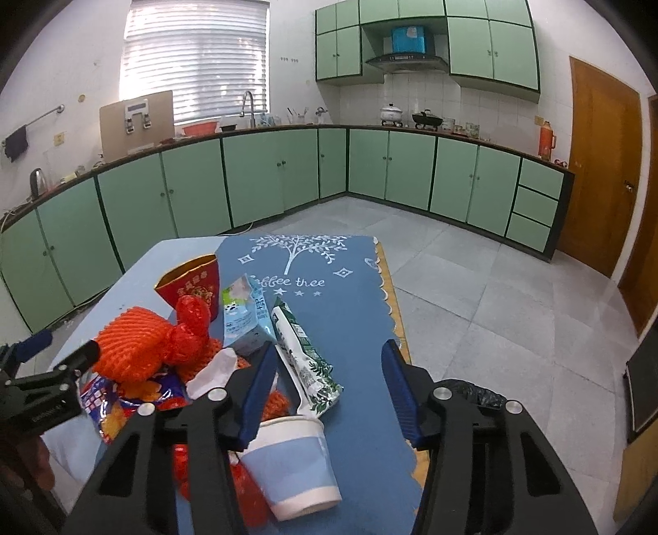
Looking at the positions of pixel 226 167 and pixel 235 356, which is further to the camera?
pixel 226 167

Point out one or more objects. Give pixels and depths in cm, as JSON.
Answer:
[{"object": "blue-and-white paper cup", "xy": [296, 465], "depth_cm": 14.1}, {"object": "green-and-white pouch", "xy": [299, 350], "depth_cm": 23.5}, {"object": "dark blue table mat", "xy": [353, 329], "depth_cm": 31.9}]

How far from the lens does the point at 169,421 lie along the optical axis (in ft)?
0.201

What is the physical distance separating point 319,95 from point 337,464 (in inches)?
126.84

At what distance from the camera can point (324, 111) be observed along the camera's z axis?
8.166ft

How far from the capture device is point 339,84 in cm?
239.6

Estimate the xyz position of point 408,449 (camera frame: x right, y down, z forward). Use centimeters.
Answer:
(7.4, 15.6, 18.8)

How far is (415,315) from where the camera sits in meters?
1.084

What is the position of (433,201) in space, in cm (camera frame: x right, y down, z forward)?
(92.5, -70.5, 203.1)

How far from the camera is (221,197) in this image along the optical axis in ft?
5.244

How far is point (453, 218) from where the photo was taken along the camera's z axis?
197.3cm

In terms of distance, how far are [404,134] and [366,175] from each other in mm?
611

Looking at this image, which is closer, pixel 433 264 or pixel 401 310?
pixel 401 310

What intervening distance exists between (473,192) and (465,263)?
2.394 ft

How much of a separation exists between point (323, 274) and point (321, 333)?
0.131 m

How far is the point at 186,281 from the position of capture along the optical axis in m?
0.284

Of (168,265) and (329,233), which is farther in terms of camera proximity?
(329,233)

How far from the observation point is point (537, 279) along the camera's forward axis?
130.4 cm
